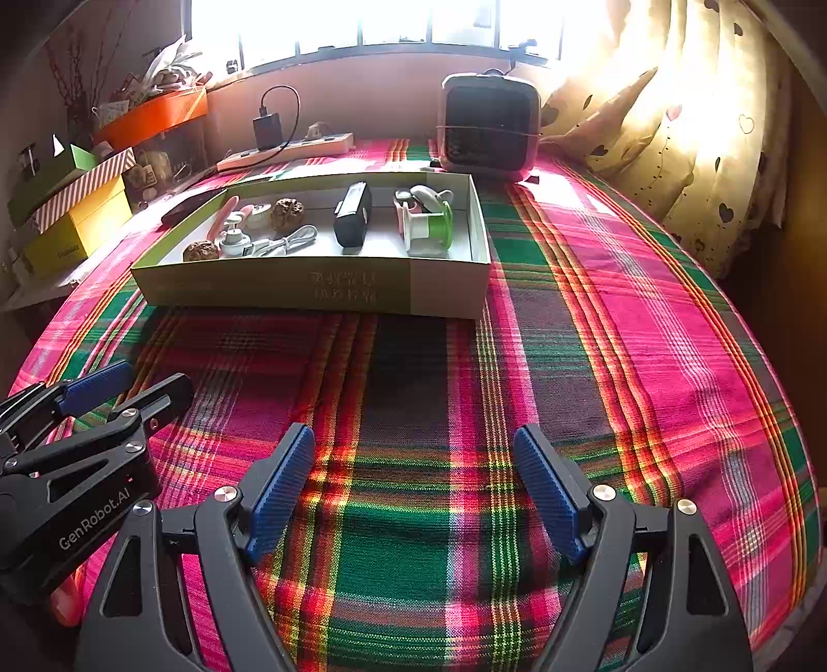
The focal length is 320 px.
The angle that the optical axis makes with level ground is 46°.
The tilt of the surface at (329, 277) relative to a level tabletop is 89°.
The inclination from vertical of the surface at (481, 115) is 8°.
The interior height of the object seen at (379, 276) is 1.4 inches.
